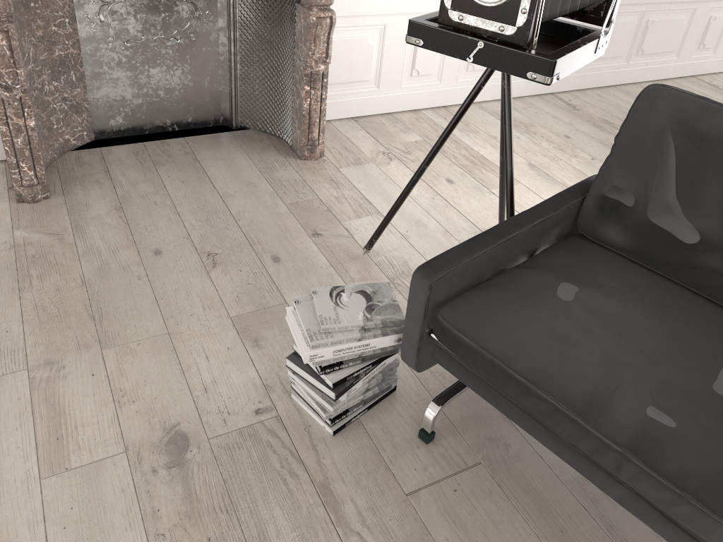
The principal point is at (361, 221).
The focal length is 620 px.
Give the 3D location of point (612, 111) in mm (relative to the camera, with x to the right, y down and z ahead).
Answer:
(1755, -764, 4365)

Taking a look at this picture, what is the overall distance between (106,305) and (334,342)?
98cm

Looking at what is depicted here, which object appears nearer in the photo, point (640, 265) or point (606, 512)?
point (606, 512)

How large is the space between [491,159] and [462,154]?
16 cm

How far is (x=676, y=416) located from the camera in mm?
1331

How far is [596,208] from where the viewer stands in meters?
1.96

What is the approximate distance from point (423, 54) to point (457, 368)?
105 inches

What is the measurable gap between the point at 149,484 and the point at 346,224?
4.72ft

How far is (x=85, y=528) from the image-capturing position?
1.55m

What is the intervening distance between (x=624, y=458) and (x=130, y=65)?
2.88 m

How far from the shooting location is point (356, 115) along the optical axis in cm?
385

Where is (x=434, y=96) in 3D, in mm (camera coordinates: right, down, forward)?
(476, -813, 4064)

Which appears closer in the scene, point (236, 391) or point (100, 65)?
point (236, 391)

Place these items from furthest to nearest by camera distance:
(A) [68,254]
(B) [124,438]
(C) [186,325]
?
(A) [68,254] > (C) [186,325] > (B) [124,438]

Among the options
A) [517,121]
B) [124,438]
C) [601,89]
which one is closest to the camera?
[124,438]

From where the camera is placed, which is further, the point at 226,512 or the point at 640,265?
the point at 640,265

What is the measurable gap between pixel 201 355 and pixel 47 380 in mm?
463

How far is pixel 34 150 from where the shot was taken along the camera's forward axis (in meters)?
2.66

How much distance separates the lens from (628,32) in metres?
4.61

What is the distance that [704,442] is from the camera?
128cm

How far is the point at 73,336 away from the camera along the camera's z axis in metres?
2.09

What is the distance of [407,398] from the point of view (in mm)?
1994

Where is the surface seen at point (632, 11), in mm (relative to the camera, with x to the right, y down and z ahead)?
(1975, -1524, 4540)
